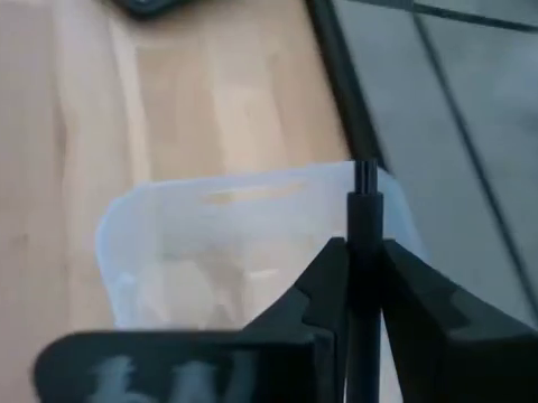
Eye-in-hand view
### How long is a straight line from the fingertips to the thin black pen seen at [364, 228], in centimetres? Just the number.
1.9

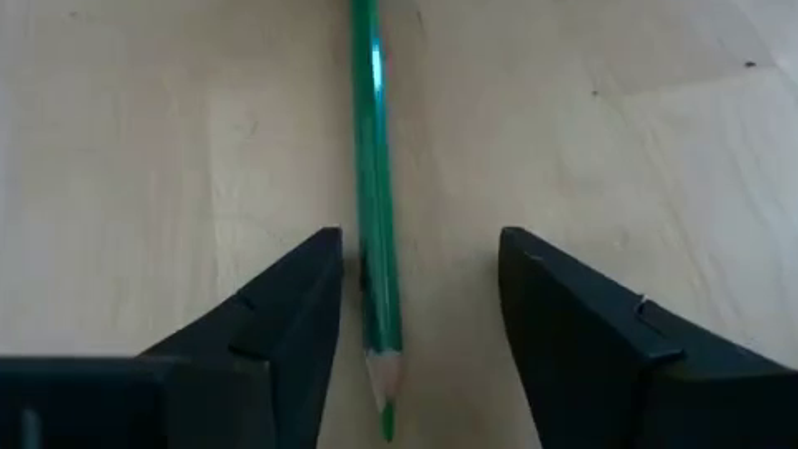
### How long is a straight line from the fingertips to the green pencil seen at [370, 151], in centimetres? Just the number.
2.4

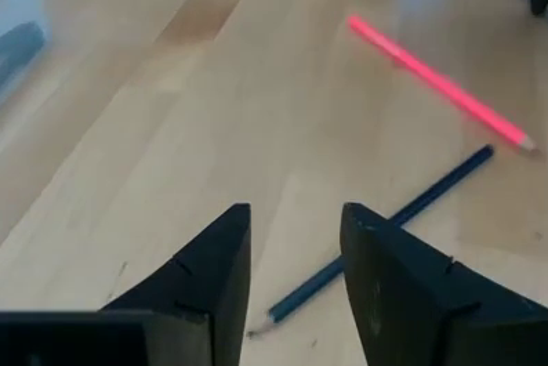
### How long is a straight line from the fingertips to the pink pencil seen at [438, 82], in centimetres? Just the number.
23.5

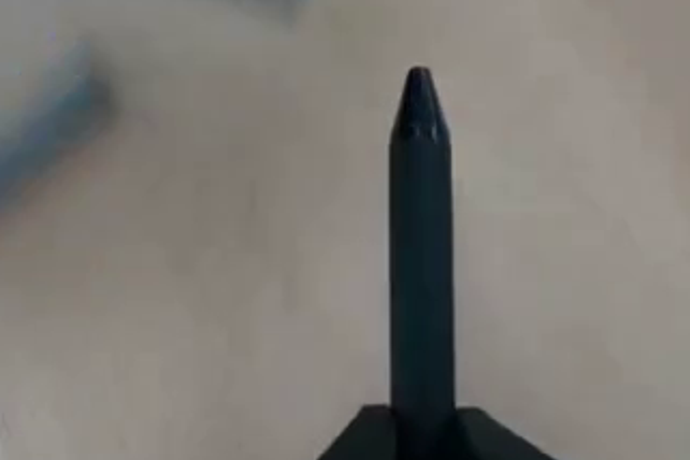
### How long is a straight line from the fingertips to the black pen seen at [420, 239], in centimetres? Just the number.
3.2

